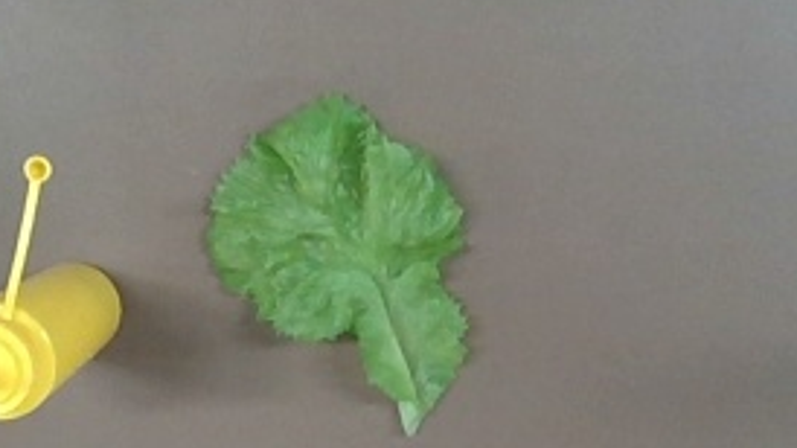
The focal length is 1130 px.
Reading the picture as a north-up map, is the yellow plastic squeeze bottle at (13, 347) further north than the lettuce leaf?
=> no
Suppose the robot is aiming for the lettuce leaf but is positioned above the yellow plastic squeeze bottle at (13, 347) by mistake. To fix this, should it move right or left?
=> right
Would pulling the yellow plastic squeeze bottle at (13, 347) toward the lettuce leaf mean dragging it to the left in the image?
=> no
